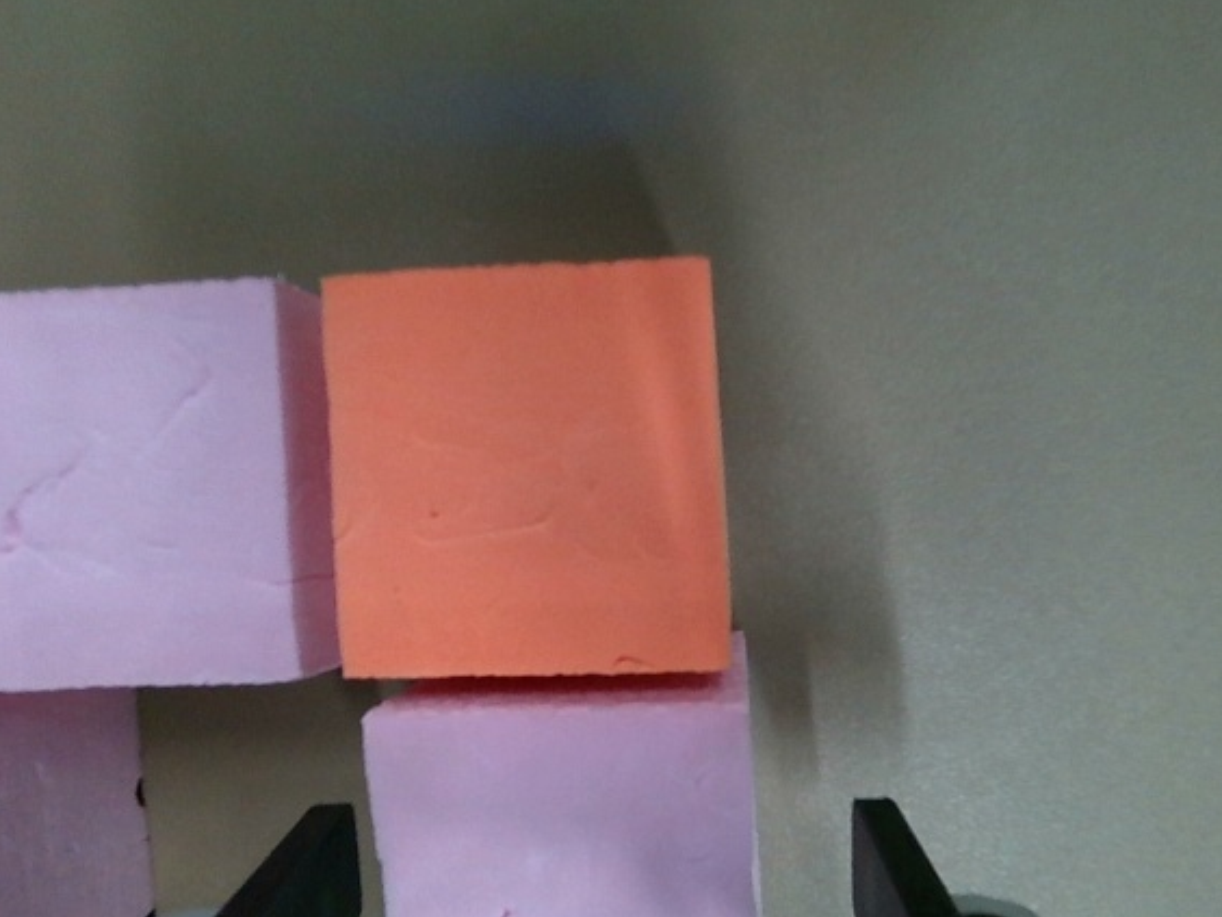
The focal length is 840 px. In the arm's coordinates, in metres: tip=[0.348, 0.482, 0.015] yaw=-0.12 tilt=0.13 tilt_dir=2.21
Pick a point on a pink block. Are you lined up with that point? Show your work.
Pink block: pixel (560, 850)
Going straight down, the gripper lands at: (606, 811)
Error right in the image ≈ -0.001 m
Error up in the image ≈ 0.009 m, after correcting for the viewing angle (in raw pixels, the point is below the landing spot)
Image right, in the arm's axes = (cos(yaw), sin(yaw)) = (cos(-0.12), sin(-0.12)) = (0.993, -0.120)
Image up, in the arm's axes = (-sin(yaw), cos(yaw)) = (0.120, 0.993)
Move = error right · image right + error up · image up = -0.001 · (0.993, -0.120) + 0.009 · (0.120, 0.993) = (0.000, 0.009) m
Goal = tip + move = (0.348, 0.482) + (0.000, 0.009) = (0.348, 0.491) m
Length of the move = √(0.000² + 0.009²) = 0.009 m
Lined up (within 0.02 m)? 0.009 < 0.02, so yes
